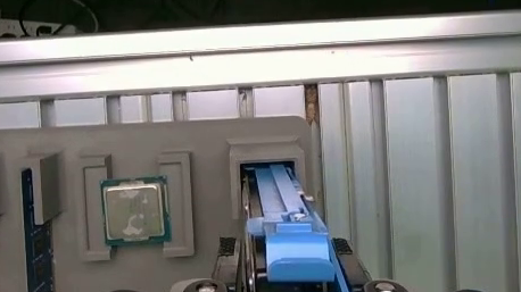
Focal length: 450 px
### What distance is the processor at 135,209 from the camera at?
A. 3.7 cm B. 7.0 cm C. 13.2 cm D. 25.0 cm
D.

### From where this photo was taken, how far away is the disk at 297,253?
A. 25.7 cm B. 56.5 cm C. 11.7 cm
C.

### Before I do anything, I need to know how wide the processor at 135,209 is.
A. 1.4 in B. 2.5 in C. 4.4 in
A.

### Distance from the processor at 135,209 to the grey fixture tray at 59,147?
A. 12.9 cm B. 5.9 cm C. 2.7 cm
B.

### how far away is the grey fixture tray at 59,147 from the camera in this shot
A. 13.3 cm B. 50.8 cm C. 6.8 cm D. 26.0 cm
D.

